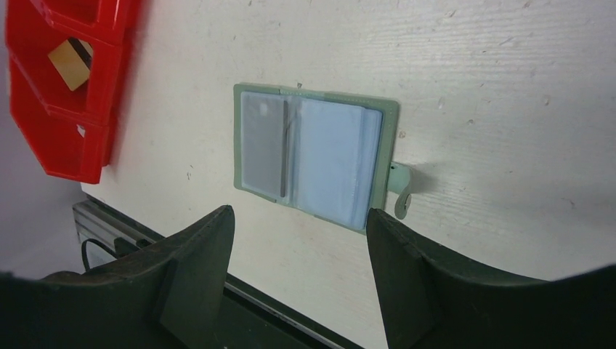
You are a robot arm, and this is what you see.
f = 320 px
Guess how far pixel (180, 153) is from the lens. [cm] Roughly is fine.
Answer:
38 cm
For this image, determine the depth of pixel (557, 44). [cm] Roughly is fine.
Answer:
16 cm
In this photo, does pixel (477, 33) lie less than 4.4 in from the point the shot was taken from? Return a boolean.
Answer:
false
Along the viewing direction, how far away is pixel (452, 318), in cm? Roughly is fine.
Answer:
6 cm
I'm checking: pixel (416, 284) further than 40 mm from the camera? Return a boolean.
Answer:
true
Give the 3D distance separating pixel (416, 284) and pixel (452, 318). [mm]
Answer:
20 mm
